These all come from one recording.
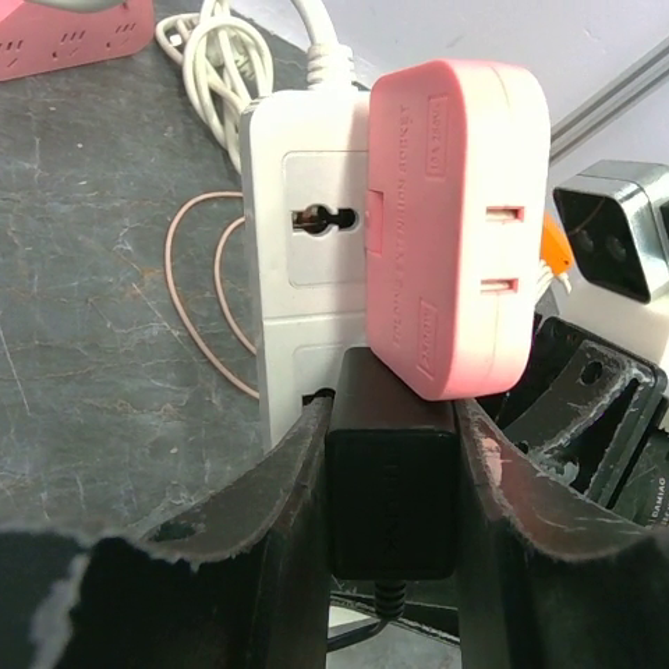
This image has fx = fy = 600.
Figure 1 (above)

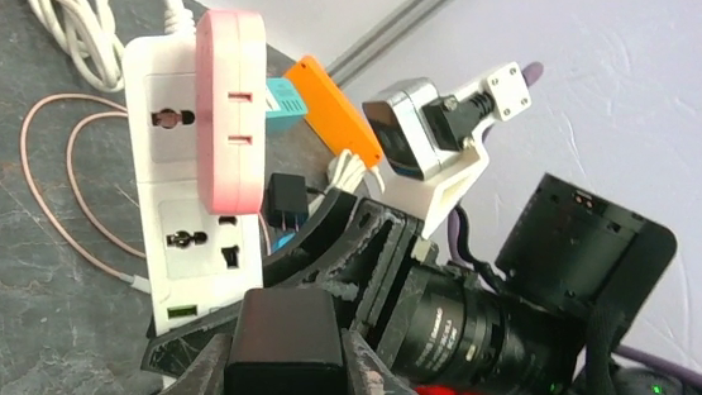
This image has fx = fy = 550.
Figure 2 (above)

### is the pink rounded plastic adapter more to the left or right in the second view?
left

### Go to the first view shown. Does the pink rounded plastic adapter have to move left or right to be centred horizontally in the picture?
left

